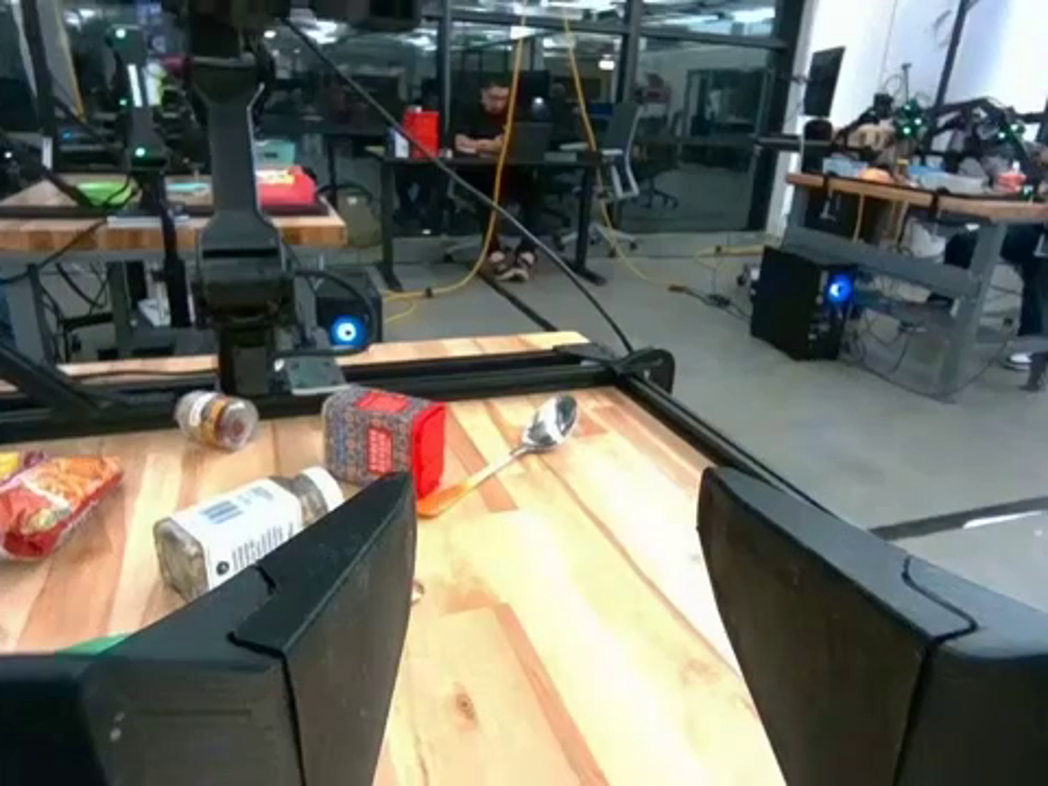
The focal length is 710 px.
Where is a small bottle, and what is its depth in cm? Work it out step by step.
Position in the image: (230, 531)
Opposite edges: (160, 569), (330, 475)
Size in the image = sqrt((330 - 160)^2 + (569 - 475)^2) = 194 px
True size ≈ 11.3 cm
Depth = focal length * true size / size in the image = 710 * 11.3 / 194 = 41.4 cm
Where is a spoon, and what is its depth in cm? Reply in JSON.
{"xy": [555, 418], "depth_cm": 61.2}
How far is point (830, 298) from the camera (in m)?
3.396
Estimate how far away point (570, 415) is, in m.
0.623
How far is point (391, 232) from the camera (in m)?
4.684
